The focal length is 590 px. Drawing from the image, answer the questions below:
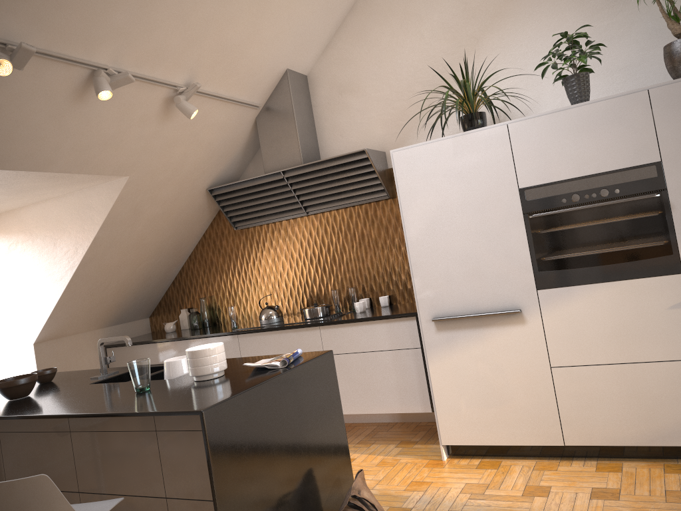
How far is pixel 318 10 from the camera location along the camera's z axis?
14.7ft

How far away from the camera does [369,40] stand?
4687 mm

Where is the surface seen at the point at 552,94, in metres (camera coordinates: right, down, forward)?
(1.47, -0.94, 4.07)

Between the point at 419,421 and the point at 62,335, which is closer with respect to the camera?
the point at 419,421

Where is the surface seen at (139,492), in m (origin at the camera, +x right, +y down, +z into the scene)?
(-0.95, 1.23, 2.78)

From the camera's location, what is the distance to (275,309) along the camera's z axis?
15.7 feet

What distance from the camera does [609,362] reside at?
10.7 feet

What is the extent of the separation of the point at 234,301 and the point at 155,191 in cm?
136

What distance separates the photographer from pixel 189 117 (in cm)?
391

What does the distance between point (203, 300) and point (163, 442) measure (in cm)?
284

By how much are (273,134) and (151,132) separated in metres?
1.04

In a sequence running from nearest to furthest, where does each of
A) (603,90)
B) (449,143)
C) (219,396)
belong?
(219,396), (449,143), (603,90)

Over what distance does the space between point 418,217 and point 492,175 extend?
525 millimetres

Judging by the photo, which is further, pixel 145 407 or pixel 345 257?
pixel 345 257

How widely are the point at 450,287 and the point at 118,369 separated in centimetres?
211

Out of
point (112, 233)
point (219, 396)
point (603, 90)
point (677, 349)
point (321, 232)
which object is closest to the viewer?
point (219, 396)

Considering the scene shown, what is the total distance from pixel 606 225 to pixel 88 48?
301 cm

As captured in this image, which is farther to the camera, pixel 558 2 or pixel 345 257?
pixel 345 257

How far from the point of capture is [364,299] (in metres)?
4.78

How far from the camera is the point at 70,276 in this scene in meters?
4.57

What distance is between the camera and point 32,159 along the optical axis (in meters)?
3.50

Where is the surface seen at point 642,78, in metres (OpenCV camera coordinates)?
(1.96, -0.98, 3.81)

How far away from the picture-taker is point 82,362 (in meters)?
5.17
